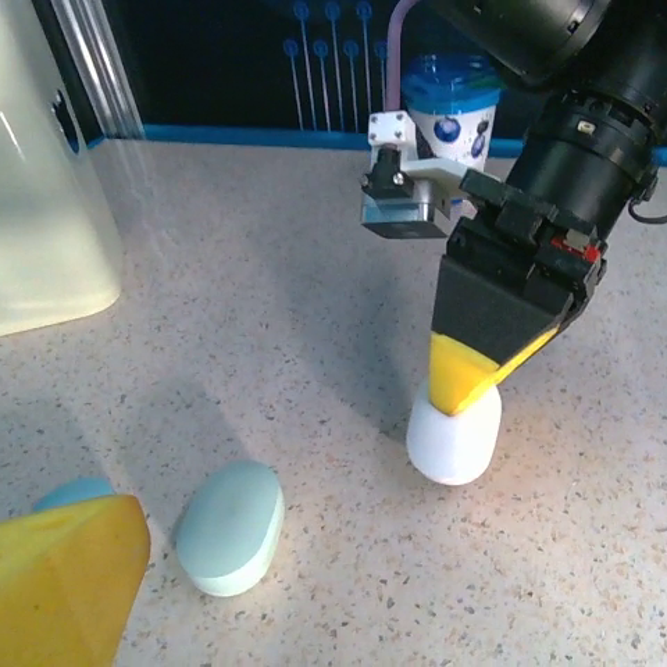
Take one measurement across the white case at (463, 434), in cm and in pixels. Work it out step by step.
Actual size ≈ 4.4 cm
Endpoints: (407, 433), (496, 436)
Size in pixels = √((496 − 407)² + (436 − 433)²) = 89 px
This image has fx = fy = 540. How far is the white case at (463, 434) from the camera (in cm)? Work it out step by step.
Depth = focal length × actual size / size in pixels = 540 × 4.4 / 89 = 26.7 cm
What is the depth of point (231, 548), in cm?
22.8
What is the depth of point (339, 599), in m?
0.236
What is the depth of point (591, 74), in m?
0.231
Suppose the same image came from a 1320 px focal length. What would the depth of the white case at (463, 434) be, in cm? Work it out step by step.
Depth = focal length × actual size / size in pixels = 1320 × 4.4 / 89 = 65.3 cm
